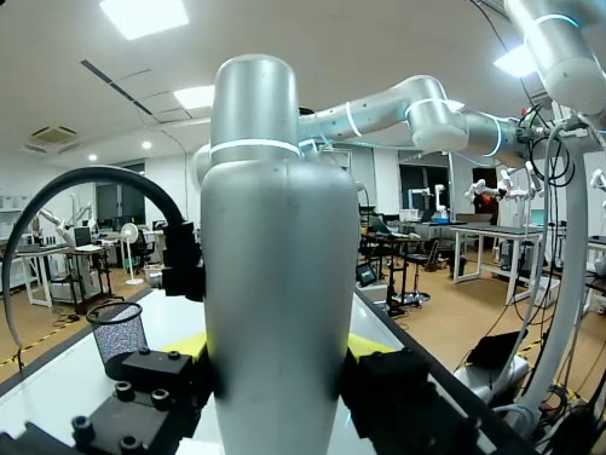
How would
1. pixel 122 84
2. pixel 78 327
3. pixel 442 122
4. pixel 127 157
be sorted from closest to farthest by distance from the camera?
pixel 442 122 → pixel 78 327 → pixel 122 84 → pixel 127 157

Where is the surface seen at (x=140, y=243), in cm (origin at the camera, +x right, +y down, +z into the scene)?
(-293.9, 26.7, 397.8)

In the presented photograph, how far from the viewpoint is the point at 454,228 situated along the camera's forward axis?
3107 millimetres

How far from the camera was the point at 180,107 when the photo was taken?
10.306 ft

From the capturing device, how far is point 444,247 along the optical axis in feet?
13.359

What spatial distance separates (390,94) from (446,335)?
6.185 ft

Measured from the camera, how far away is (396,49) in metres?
2.080

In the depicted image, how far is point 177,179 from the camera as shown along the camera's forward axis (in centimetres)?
502.4

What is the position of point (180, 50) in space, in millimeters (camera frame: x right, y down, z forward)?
(-1130, -1768, 1840)

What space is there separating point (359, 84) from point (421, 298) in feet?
9.068

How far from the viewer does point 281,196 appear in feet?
0.228

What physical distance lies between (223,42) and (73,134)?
317.4 centimetres

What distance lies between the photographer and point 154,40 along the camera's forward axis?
155.3cm

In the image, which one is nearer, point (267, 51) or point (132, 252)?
point (267, 51)

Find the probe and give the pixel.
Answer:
(266, 370)

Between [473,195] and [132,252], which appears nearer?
[473,195]

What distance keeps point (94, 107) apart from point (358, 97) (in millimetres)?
3760

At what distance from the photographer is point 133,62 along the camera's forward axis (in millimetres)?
1752
